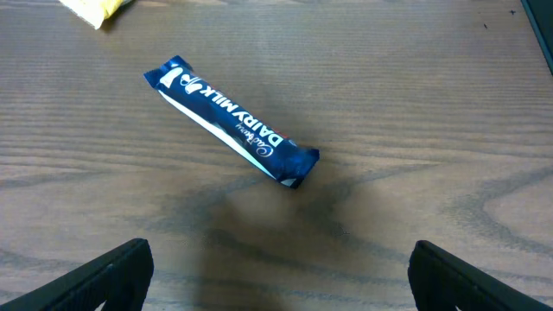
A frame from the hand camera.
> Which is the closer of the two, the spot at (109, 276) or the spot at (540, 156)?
The spot at (109, 276) sits closer.
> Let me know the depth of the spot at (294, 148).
0.194 m or so.
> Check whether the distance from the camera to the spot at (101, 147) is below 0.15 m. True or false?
False.
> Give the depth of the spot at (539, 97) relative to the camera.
I'd say 0.238 m.
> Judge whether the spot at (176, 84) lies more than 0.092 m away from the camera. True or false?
True.
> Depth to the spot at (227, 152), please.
About 0.216 m.
